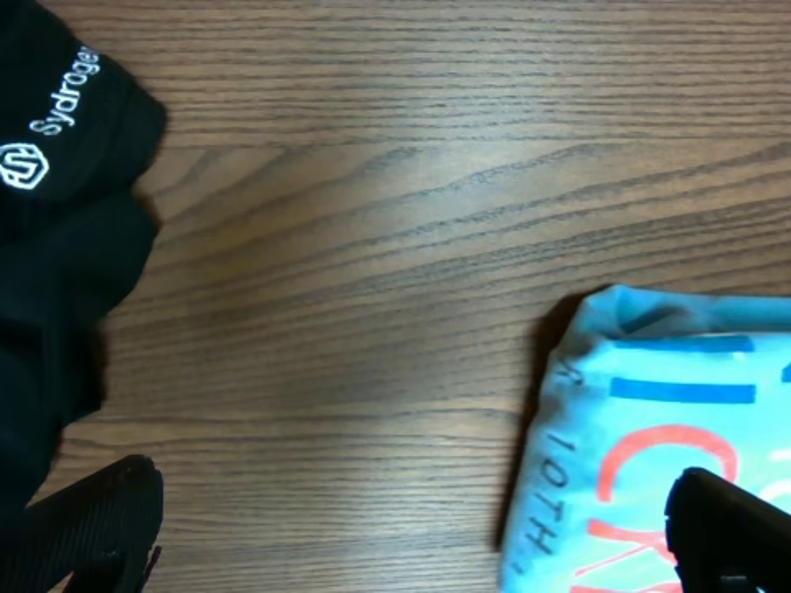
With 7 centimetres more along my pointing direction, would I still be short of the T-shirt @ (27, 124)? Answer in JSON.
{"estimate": true}
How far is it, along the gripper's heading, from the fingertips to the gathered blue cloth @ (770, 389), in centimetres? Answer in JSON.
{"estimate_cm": 10.1}
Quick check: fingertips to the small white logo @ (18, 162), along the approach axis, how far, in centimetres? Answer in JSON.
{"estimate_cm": 11.7}
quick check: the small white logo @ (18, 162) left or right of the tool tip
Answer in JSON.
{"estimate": "left"}
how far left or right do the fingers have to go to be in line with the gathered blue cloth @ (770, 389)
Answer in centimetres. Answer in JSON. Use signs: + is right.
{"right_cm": 13.9}
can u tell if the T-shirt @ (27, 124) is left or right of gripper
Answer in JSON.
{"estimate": "left"}
